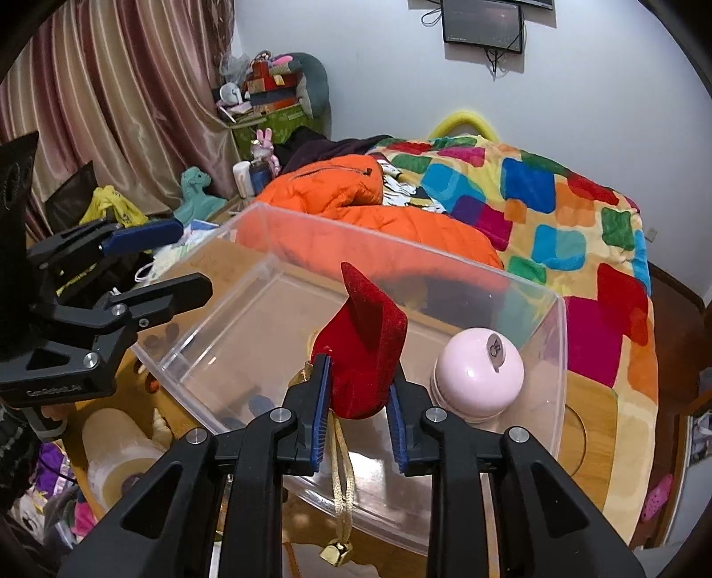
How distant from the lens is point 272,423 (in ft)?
0.24

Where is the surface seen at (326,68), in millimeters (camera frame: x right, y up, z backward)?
(-153, 1437, -1293)

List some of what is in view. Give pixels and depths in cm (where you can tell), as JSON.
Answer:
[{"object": "gold drawstring", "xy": [344, 471]}, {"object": "red velvet pouch", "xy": [360, 355], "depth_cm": 11.8}, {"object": "small gold bell", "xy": [335, 554]}, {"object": "pale pink round-topped container", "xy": [478, 373], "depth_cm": 14.6}]

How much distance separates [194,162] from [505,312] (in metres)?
2.01

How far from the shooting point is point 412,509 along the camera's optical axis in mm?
122

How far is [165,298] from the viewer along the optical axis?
0.344 feet

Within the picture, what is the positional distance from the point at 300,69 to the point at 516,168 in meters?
1.47

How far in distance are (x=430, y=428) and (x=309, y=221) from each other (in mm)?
180

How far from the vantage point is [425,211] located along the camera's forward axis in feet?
1.16

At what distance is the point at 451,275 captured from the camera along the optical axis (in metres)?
0.18

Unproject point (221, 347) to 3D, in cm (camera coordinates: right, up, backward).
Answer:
(-11.2, -4.5, -21.7)

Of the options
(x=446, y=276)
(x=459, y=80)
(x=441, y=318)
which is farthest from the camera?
(x=459, y=80)

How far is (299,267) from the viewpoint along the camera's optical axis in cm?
25.9

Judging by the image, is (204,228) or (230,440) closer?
(230,440)

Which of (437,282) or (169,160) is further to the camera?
(169,160)

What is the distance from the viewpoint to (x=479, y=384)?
0.14 metres

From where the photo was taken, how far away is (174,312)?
0.360 feet

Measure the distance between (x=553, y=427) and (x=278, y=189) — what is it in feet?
1.50
